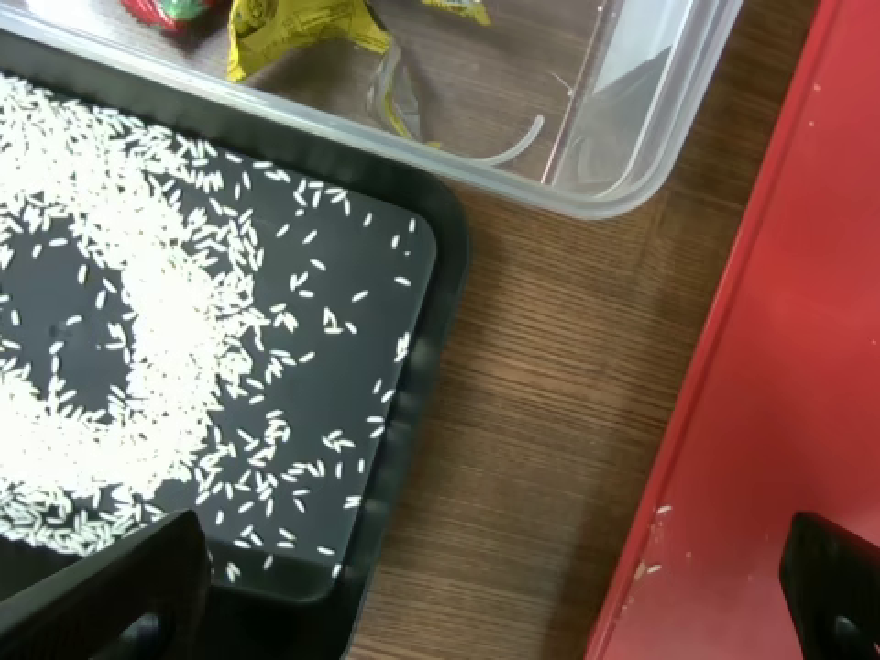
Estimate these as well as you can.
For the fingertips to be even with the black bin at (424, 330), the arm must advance 13.7 centimetres.
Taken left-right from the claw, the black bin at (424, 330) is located 2.9 centimetres to the left.
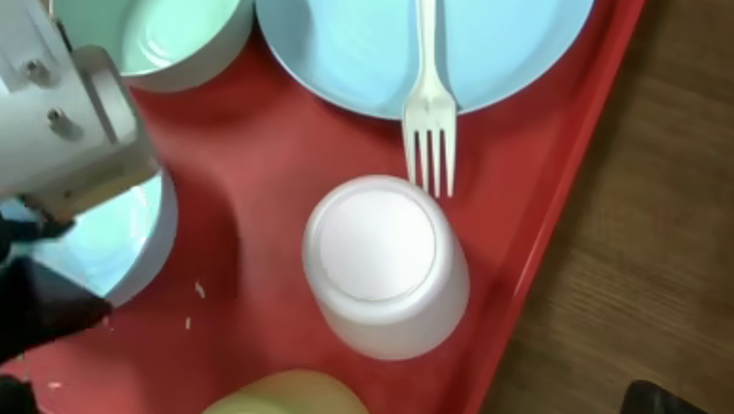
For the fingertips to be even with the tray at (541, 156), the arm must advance 21.8 centimetres.
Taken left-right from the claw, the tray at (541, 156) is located 11.0 centimetres to the right.
